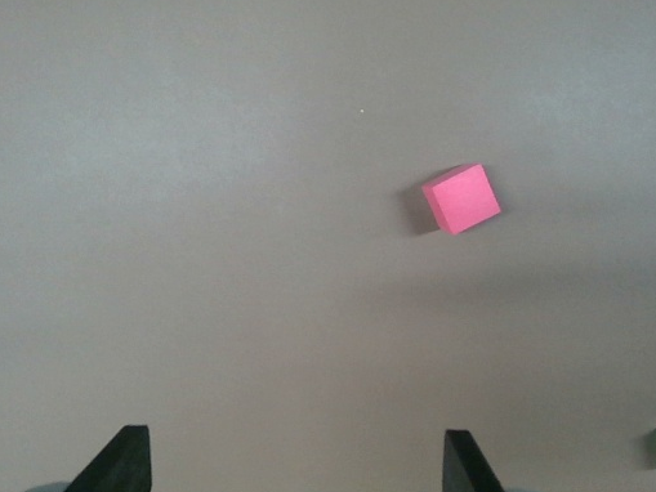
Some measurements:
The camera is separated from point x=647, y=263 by 62.2 cm.
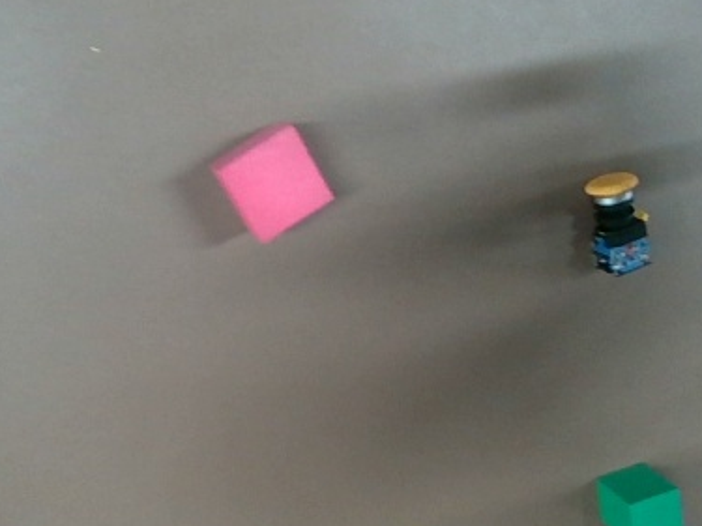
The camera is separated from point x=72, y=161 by 51.3 cm.
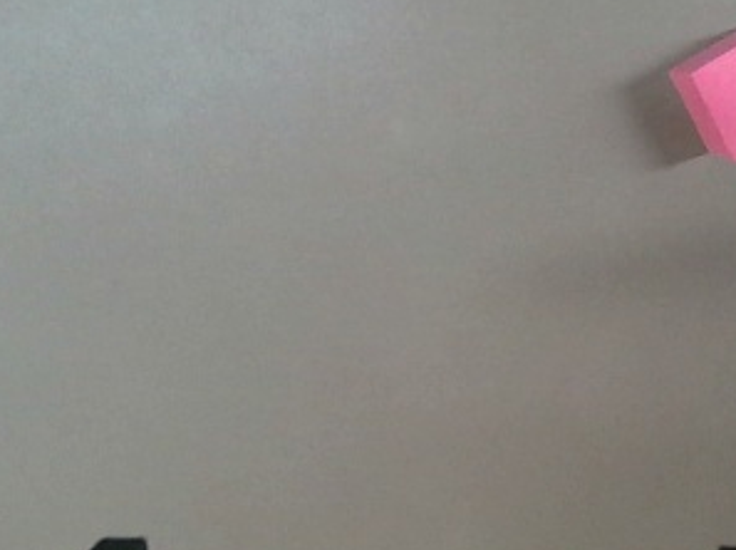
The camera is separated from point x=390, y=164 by 61.1 cm.
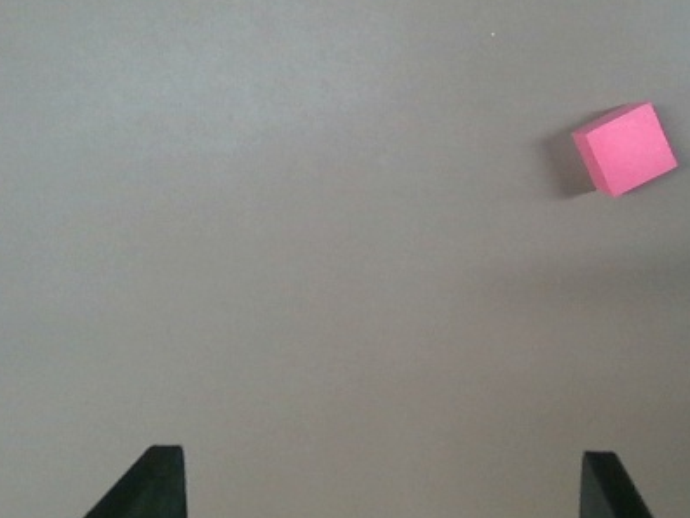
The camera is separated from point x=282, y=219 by 64.9 cm.
